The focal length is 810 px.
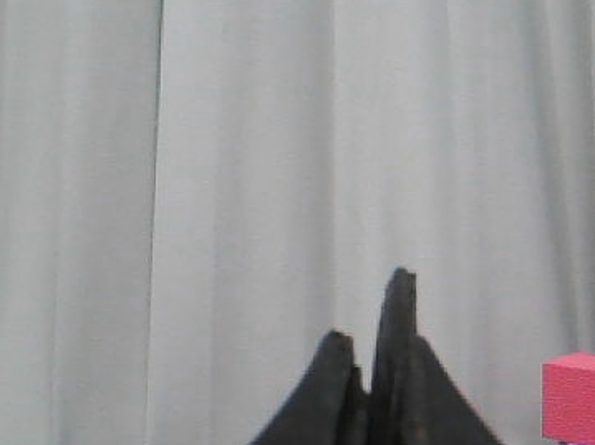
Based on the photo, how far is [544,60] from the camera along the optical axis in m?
0.777

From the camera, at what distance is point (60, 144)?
0.825 metres

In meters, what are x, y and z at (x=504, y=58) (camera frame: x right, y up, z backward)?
(0.199, 0.158, -0.766)

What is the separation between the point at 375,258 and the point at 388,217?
42 mm

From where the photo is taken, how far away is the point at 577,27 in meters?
0.761

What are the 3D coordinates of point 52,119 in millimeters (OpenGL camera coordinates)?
(-238, 101, -827)

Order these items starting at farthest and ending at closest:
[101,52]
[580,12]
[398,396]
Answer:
[101,52] > [580,12] > [398,396]

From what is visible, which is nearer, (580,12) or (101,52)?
(580,12)

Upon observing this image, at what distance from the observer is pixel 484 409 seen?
0.776m

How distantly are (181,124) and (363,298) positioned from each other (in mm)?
244

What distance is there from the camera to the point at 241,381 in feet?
2.618

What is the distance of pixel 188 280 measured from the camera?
0.802m

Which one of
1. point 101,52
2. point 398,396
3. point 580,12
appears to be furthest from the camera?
point 101,52

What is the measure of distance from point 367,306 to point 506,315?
0.135 meters

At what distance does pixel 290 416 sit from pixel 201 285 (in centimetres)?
71.3

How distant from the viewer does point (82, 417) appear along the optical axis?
32.12 inches

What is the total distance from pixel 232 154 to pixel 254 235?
82 millimetres

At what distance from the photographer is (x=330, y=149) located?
0.801 metres

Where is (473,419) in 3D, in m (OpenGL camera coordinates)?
(0.020, -0.023, -0.093)

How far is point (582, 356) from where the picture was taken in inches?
26.41

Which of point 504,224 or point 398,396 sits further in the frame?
point 504,224

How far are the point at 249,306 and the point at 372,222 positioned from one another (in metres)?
0.144
